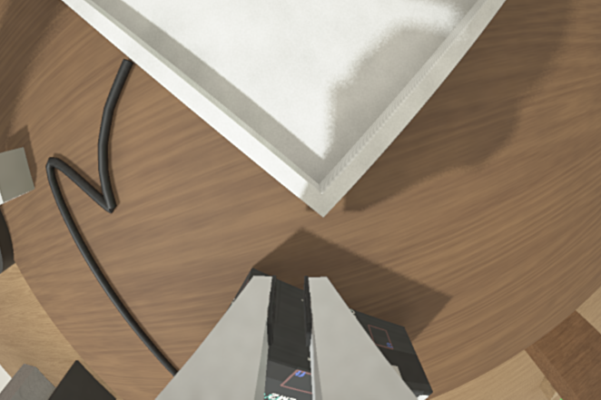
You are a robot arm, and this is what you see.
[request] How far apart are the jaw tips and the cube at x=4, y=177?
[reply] about 20.2 centimetres
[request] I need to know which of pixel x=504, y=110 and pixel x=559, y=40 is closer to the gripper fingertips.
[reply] pixel x=504, y=110
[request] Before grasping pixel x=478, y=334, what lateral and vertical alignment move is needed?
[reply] right: 16.3 centimetres; down: 10.6 centimetres
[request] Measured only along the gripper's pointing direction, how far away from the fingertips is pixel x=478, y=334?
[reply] about 4.6 centimetres
